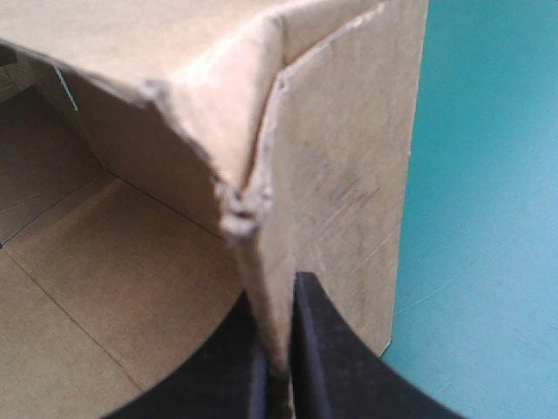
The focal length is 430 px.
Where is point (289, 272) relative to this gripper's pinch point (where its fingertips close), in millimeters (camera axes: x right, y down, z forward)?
(1, -14, -29)

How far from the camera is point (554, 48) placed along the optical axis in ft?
1.13

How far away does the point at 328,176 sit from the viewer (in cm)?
10.9

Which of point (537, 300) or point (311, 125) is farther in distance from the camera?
point (537, 300)

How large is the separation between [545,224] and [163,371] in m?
0.23

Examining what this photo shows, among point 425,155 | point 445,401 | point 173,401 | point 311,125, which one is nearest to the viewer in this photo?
point 173,401

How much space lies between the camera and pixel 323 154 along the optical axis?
0.340 ft

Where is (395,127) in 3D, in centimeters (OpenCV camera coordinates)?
(3.5, -1.8, 12.8)

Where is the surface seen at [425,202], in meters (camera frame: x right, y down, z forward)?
(0.098, 0.009, 0.288)

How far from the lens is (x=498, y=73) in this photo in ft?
1.12

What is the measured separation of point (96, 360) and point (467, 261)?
218mm

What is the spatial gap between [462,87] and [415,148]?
2.84 inches

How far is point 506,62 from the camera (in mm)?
349

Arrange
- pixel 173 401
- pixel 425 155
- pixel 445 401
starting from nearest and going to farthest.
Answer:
1. pixel 173 401
2. pixel 445 401
3. pixel 425 155

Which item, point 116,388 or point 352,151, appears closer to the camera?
point 352,151

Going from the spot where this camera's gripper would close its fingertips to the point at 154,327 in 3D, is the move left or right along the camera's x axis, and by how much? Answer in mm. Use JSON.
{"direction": "left", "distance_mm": 70}

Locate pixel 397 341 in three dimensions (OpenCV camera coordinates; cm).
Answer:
(6.5, 8.3, 23.6)

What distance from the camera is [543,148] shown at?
0.953 feet

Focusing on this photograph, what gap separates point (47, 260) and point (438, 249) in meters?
0.25

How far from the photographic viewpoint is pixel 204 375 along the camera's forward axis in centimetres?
7.0

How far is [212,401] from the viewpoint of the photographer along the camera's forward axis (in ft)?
0.20

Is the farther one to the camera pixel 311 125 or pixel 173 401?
pixel 311 125

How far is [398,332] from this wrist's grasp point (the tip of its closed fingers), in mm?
142

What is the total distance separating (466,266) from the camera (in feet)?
0.83

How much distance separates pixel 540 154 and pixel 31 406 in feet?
1.11

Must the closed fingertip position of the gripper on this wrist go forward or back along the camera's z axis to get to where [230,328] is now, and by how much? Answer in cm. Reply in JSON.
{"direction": "back", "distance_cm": 3.5}

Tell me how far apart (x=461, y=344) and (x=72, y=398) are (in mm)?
205
